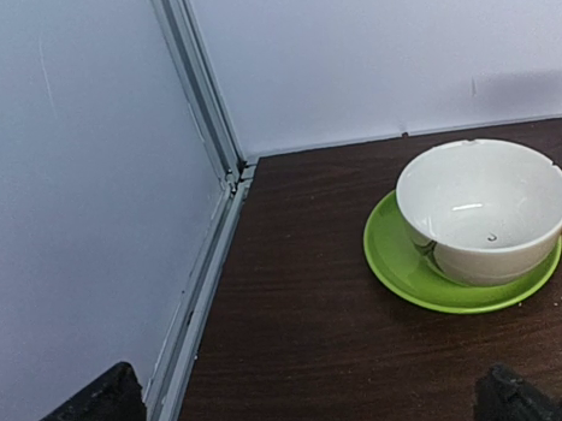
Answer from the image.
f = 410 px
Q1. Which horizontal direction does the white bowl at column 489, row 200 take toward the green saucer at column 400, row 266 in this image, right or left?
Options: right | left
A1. left

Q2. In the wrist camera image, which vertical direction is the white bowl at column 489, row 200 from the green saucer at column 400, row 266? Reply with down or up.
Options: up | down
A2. up

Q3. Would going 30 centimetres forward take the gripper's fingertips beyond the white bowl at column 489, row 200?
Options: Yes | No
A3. Yes

